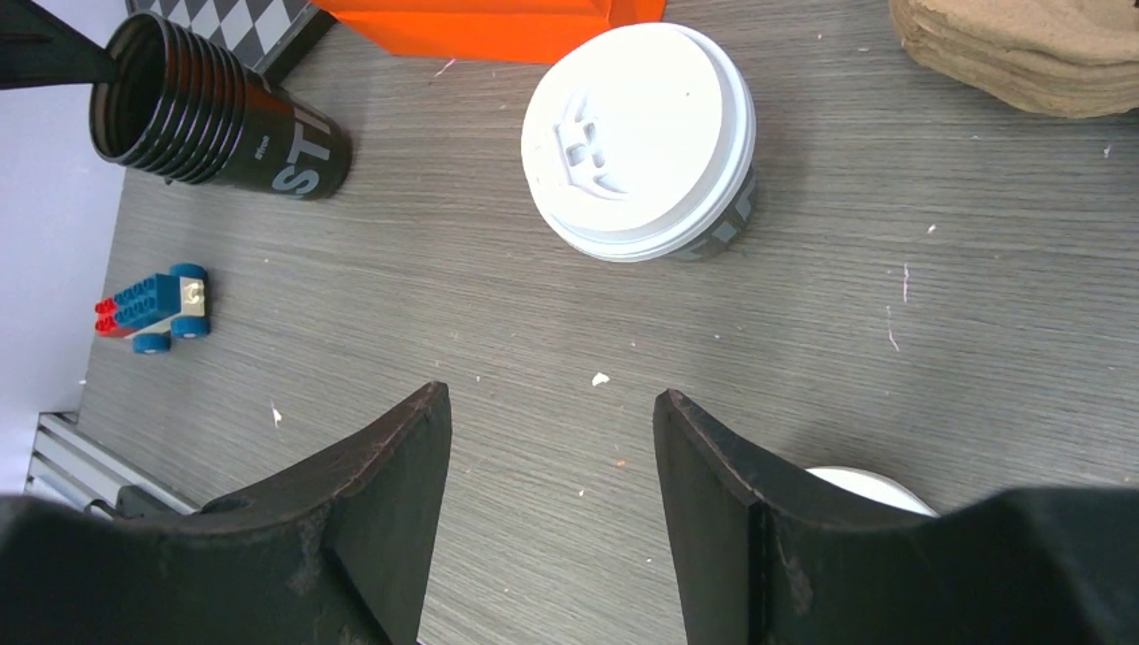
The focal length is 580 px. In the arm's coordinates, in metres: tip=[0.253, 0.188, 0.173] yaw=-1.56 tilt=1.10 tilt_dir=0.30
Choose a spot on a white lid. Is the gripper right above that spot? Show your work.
White lid: pixel (634, 124)
Where the gripper would land: (716, 408)
Error right in the image ≈ 0.003 m
Error up in the image ≈ 0.100 m
Image right, in the arm's axes = (cos(yaw), sin(yaw)) = (cos(-1.56), sin(-1.56)) = (0.011, -1.000)
Image up, in the arm's axes = (-sin(yaw), cos(yaw)) = (1.000, 0.011)
Move = error right × image right + error up × image up = 0.003 × (0.011, -1.000) + 0.100 × (1.000, 0.011) = (0.100, -0.002) m
New position = tip + move = (0.253, 0.188) + (0.100, -0.002) = (0.353, 0.186) m
Distance to move = √(0.100² + (-0.002)²) = 0.100 m
Lined up (within 0.02 m)? 0.100 ≥ 0.02, so no
